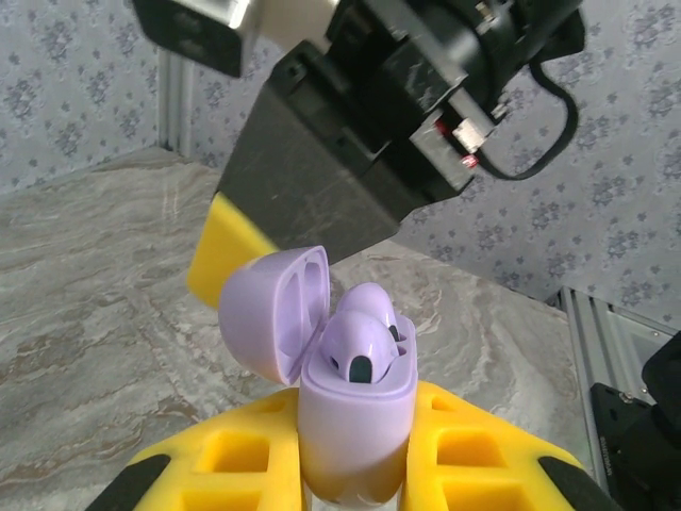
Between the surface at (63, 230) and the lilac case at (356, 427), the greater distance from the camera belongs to the surface at (63, 230).
